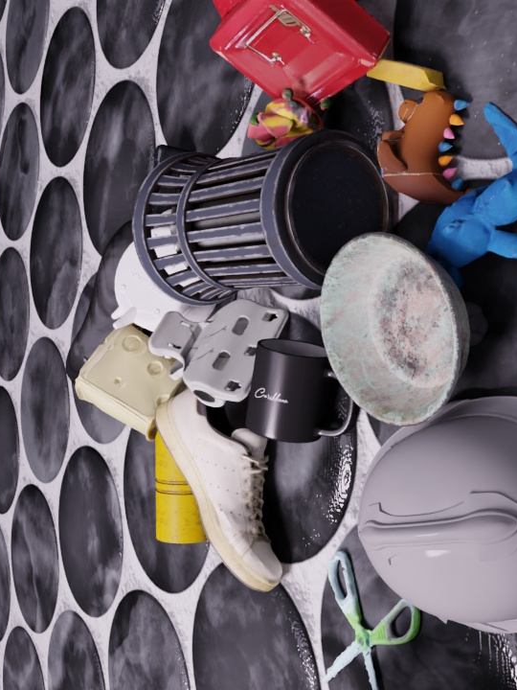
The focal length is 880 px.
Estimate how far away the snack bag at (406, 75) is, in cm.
77.9
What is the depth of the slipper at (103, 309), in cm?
124.2
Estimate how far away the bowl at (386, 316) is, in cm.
71.2
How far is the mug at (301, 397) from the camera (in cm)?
86.9
